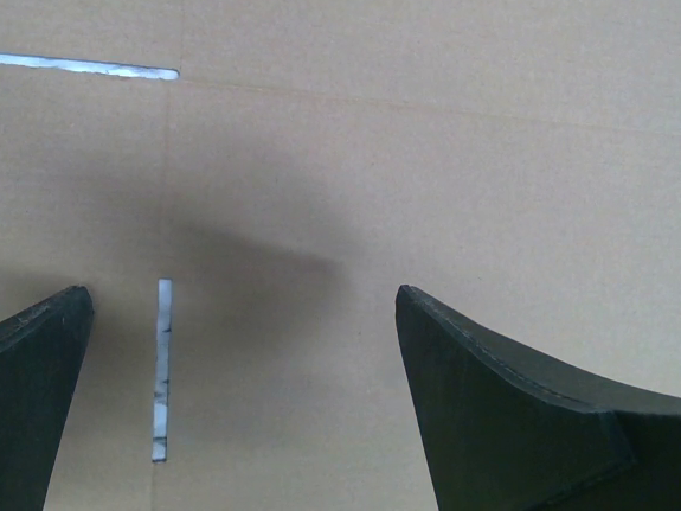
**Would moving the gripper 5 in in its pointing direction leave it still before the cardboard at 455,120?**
No.

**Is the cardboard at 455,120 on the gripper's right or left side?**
right

